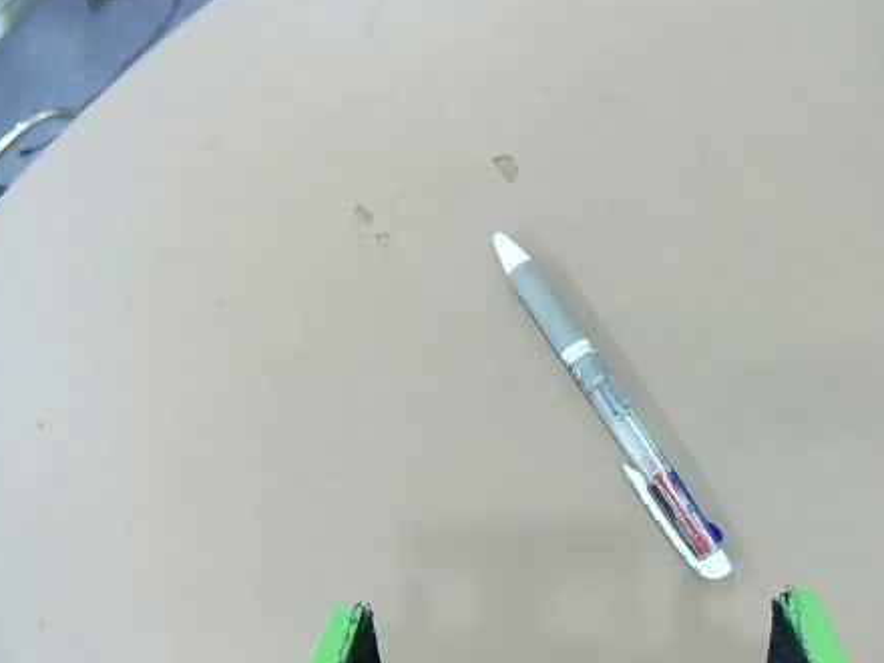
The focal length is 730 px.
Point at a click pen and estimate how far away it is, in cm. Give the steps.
Location: (609, 404)
Opposite edges: (492, 240), (723, 577)
Size in pixels = sqrt((723 - 492)^2 + (577 - 240)^2) = 409 px
True size ≈ 14.0 cm
Depth = focal length * true size / size in pixels = 730 * 14.0 / 409 = 25.0 cm
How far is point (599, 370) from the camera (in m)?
0.241
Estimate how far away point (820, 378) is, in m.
0.238
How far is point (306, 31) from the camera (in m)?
0.283
